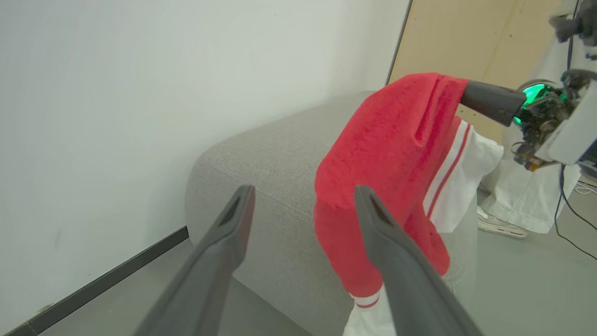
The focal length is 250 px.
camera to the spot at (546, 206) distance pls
74.1 cm
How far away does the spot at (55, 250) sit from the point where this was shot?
46.4 cm
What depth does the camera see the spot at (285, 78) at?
80.0 cm
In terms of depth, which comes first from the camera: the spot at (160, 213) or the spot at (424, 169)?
The spot at (424, 169)
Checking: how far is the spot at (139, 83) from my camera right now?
46.4 cm
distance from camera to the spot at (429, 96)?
20.7 cm
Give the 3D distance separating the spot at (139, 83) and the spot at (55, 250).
34.6 cm
